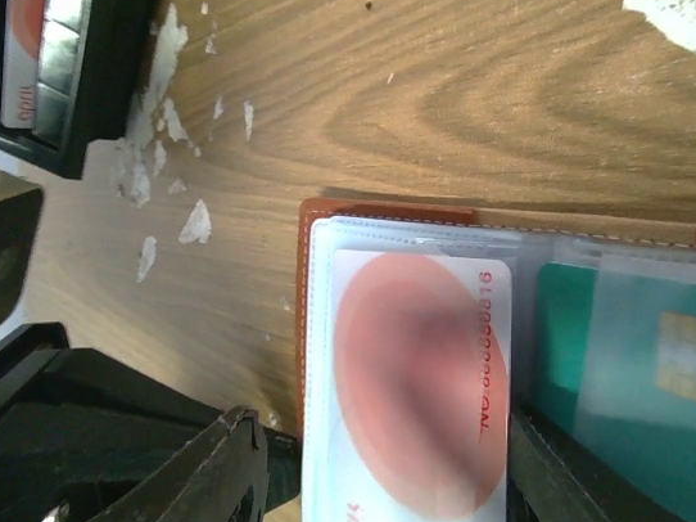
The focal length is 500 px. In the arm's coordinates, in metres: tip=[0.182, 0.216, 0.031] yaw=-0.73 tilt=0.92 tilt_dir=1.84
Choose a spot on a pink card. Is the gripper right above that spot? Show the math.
Pink card: at (22, 71)
Going straight down, the gripper lands at: (420, 420)
Gap right in the image ~ -0.206 m
Gap up in the image ~ 0.118 m
Image right, in the arm's axes = (cos(yaw), sin(yaw)) = (cos(-0.73), sin(-0.73)) = (0.745, -0.667)
Image up, in the arm's axes = (-sin(yaw), cos(yaw)) = (0.667, 0.745)
Move = gap right * image right + gap up * image up = -0.206 * (0.745, -0.667) + 0.118 * (0.667, 0.745) = (-0.075, 0.225) m
Goal = tip + move = (0.182, 0.216) + (-0.075, 0.225) = (0.107, 0.441) m
Distance to move = sqrt((-0.075)**2 + 0.225**2) = 0.237 m
Lined up (within 0.02 m)? 0.237 >= 0.02, so no
